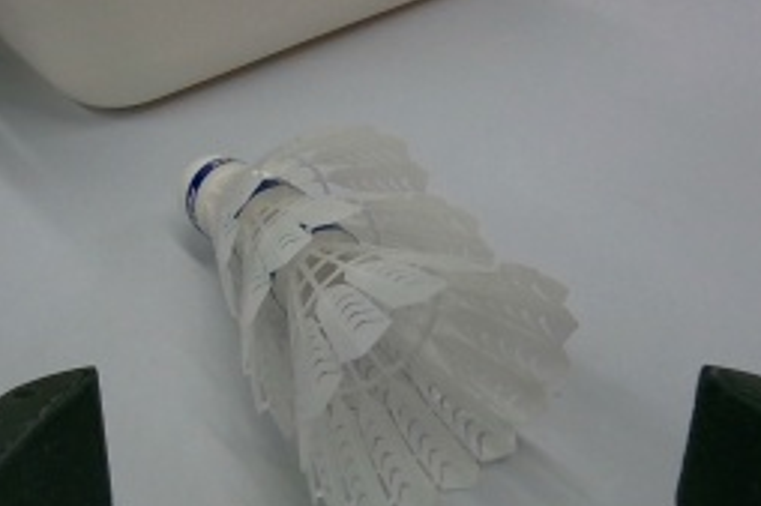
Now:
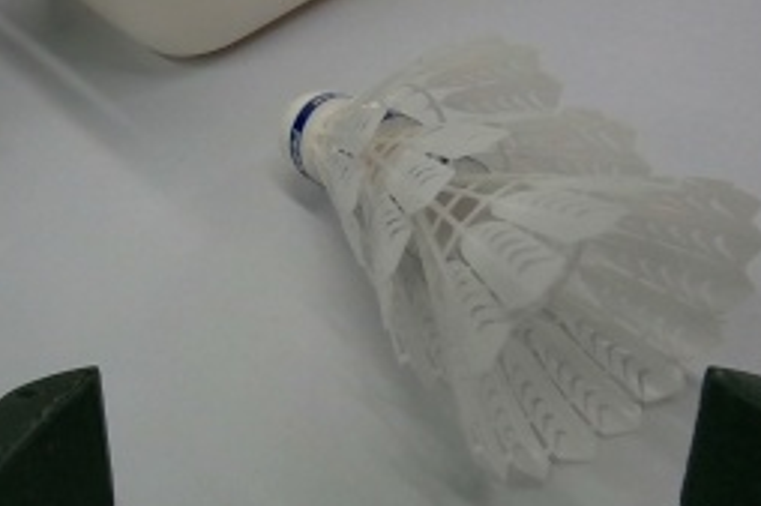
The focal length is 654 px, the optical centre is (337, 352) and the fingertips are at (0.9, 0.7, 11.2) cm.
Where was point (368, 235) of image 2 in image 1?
[242, 288]
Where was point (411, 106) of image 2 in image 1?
[299, 177]
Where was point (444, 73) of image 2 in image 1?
[327, 152]
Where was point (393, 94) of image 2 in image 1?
[280, 165]
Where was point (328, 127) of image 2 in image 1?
[220, 188]
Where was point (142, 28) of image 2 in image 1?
[63, 76]
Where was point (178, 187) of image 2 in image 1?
[77, 228]
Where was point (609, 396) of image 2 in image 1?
[451, 454]
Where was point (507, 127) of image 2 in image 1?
[362, 204]
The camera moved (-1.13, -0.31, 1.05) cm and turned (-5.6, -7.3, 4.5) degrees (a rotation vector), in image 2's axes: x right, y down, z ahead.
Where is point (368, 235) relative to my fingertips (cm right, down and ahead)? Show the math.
Match in image 1: (242, 288)
Lens distortion: small
With the camera's turn undone = (242, 288) rotated by (5.6, 7.3, -4.5) degrees = (318, 228)
Shift in x = 318 - 368 = -50 px
Pixels from centre = 318 - 337 = -19 px
Depth = (focal length * move right - pixels from centre * move ahead) / shift = (654 * (-1.13) - (-19) * 1.05) / (-50) = (-739.02 - (-19.95)) / (-50) = -719.07 / (-50) = 14.4 cm
Right of the camera = (x - centre x) * depth / focal length = (368 - 337) * 14.4 / 654 = 0.7 cm
Down from the camera = (y - centre y) * depth / focal length = (235 - 352) * 14.4 / 654 = -2.6 cm
Offset = (right, down, depth) - fingertips = (0.7, -2.6, 14.4) - (0.9, 0.7, 11.2) = (-0.2, -3.3, 3.2) cm
Between the fingers? no
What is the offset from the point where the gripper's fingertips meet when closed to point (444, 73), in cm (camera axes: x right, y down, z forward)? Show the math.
Match in image 1: (327, 152)
Lens distortion: small
With the camera's turn undone = (327, 152) rotated by (5.6, 7.3, -4.5) degrees = (393, 77)
Shift in x = 393 - 444 = -51 px
Pixels from centre = 393 - 337 = 56 px
Depth = (focal length * move right - pixels from centre * move ahead) / shift = (654 * (-1.13) - 56 * 1.05) / (-51) = (-739.02 - 58.8) / (-51) = -797.82 / (-51) = 15.6 cm
Right of the camera = (x - centre x) * depth / focal length = (444 - 337) * 15.6 / 654 = 2.6 cm
Down from the camera = (y - centre y) * depth / focal length = (73 - 352) * 15.6 / 654 = -6.7 cm
Offset = (right, down, depth) - fingertips = (2.6, -6.7, 15.6) - (0.9, 0.7, 11.2) = (1.7, -7.4, 4.4) cm
Between the fingers? no
